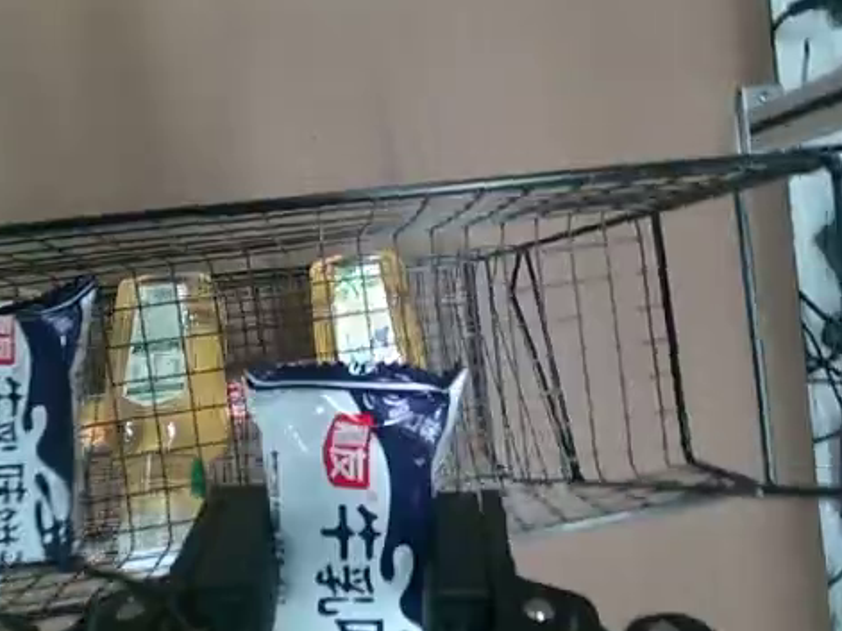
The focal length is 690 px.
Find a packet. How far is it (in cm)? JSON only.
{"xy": [2, 367], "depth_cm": 21.0}
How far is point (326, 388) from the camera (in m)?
0.12
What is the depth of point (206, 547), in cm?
11.7
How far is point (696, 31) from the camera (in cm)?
62.6
